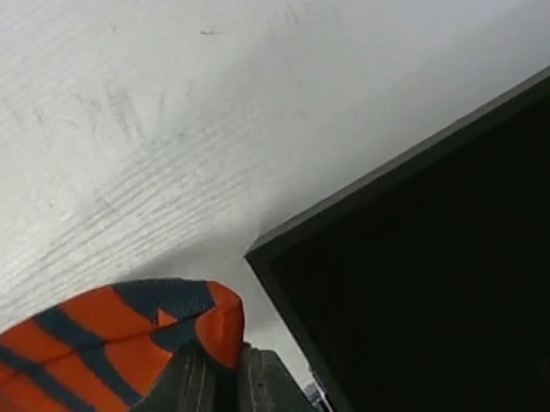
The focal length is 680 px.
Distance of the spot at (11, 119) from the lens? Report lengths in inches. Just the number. 12.7
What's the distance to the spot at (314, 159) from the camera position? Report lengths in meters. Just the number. 0.318
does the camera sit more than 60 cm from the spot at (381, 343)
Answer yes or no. no
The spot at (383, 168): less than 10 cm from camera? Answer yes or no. no
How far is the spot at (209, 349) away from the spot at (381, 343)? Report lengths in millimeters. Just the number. 138
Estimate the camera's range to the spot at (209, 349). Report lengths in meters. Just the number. 0.132
